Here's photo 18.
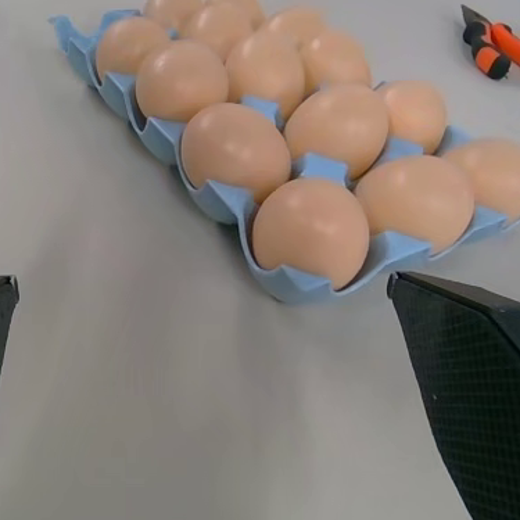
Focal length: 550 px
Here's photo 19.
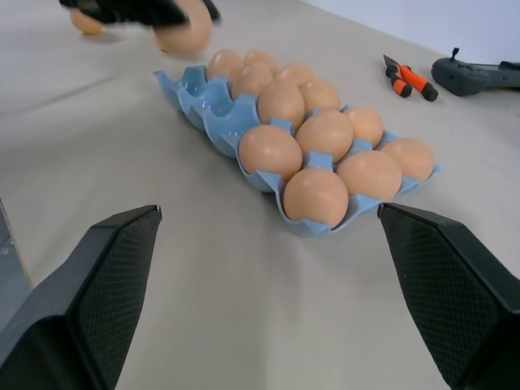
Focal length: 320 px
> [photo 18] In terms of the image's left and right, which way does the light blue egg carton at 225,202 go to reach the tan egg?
Right
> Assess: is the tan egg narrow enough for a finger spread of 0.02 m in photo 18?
Nope
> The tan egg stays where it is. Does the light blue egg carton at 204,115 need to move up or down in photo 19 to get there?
Down
